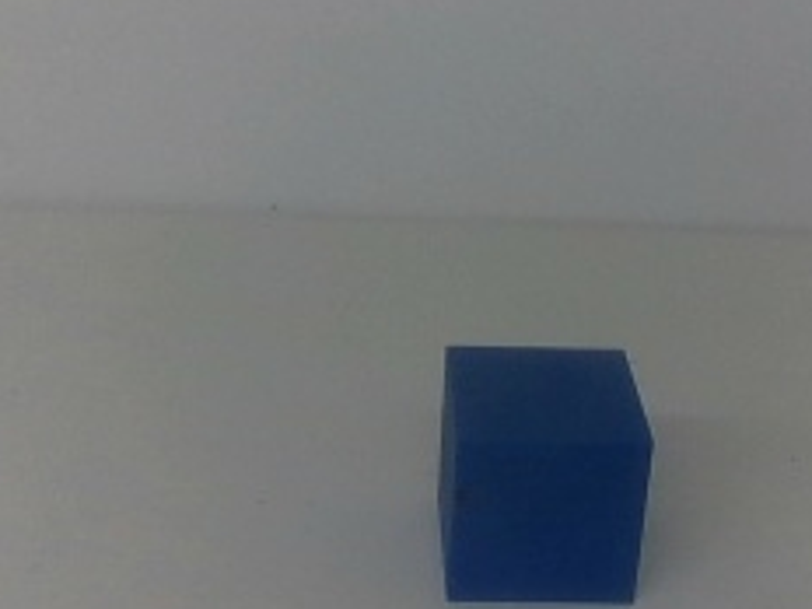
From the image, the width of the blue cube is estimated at 5.0 cm.
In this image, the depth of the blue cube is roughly 38.8 cm.
